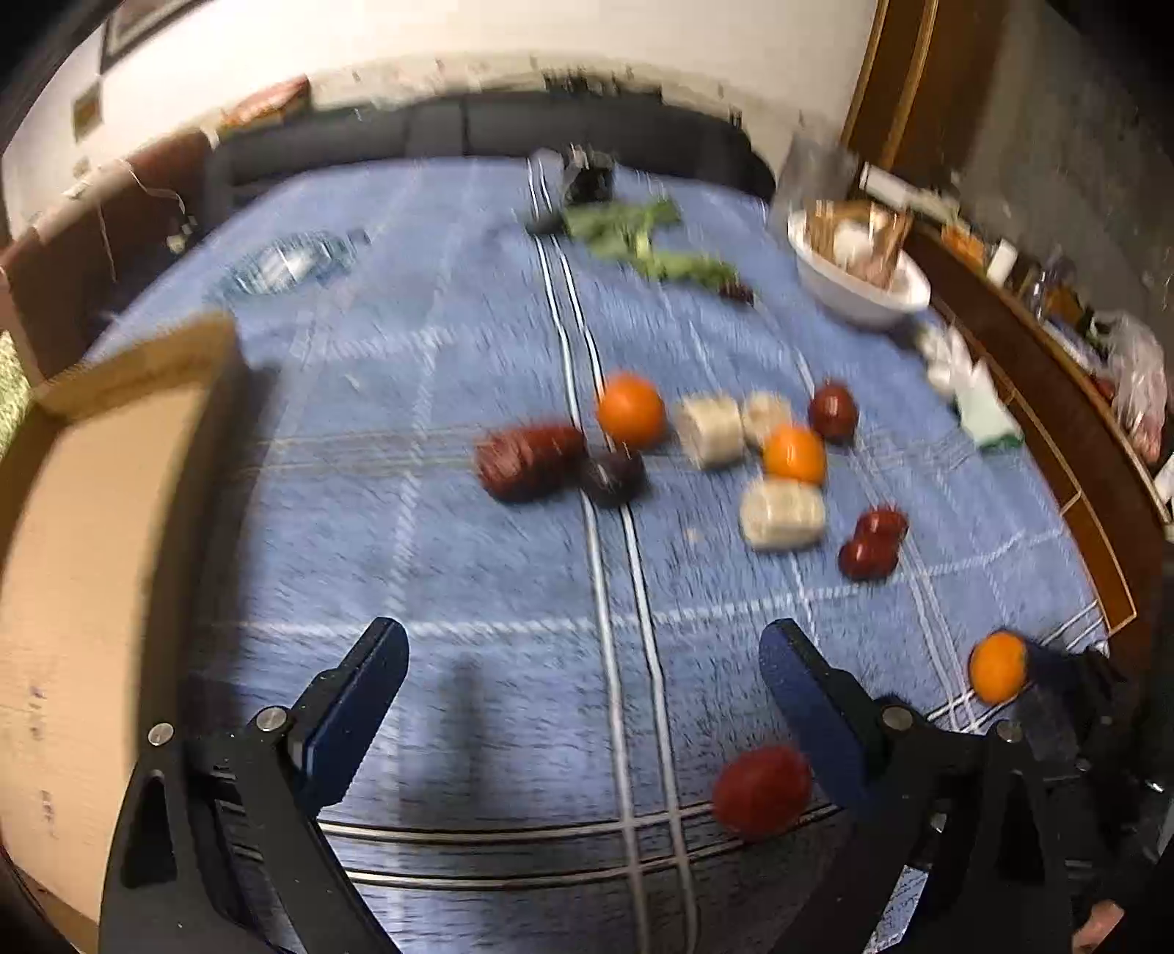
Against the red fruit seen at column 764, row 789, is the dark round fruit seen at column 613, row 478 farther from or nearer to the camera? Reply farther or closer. farther
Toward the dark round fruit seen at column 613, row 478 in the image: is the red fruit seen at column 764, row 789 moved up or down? up
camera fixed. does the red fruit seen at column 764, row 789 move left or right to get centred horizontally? left
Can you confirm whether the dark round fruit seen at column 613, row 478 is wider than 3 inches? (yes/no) no
